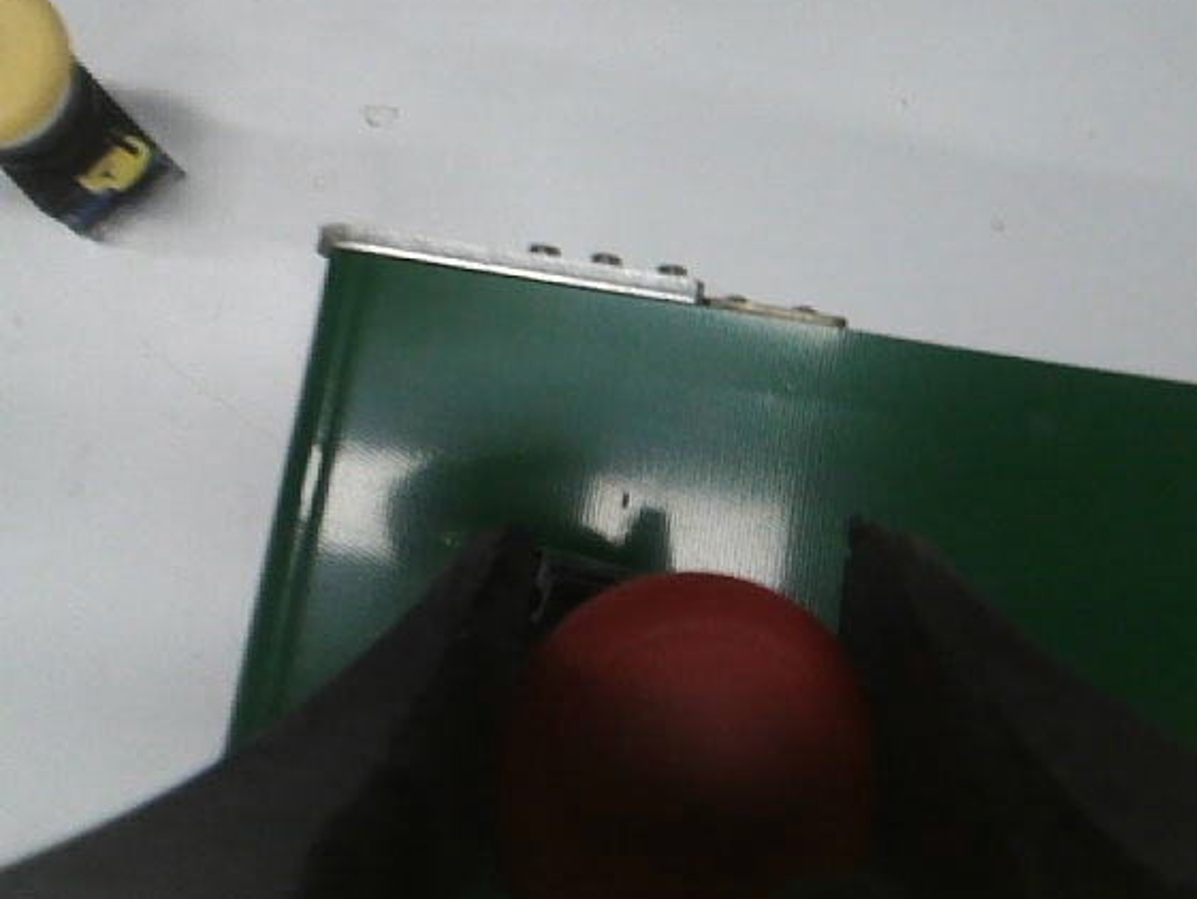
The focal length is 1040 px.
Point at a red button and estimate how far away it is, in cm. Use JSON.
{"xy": [688, 722], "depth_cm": 10.0}
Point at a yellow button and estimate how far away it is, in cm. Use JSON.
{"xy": [45, 97], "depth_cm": 20.9}
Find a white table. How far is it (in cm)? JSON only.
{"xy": [749, 71], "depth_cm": 30.6}
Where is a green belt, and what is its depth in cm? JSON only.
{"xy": [1025, 519], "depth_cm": 22.9}
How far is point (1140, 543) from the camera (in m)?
0.232
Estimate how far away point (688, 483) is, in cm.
21.9
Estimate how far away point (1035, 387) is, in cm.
23.2
